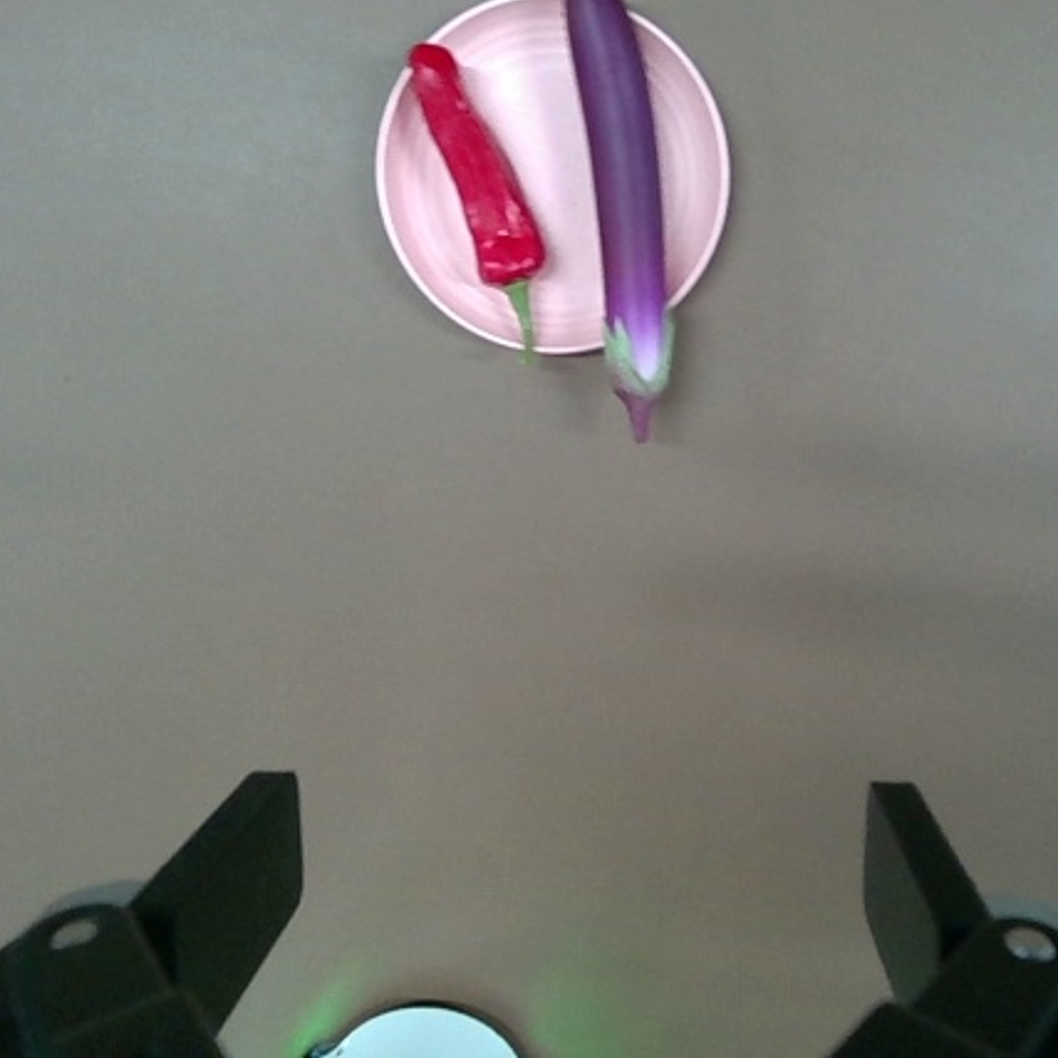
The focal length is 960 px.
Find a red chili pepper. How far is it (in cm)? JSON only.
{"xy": [501, 226], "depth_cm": 52.9}
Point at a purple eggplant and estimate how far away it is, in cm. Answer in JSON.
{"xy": [613, 78], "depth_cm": 50.3}
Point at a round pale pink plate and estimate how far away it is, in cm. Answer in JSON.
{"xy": [506, 43], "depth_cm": 54.4}
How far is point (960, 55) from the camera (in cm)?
56.4
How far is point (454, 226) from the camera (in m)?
0.563
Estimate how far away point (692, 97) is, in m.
0.545
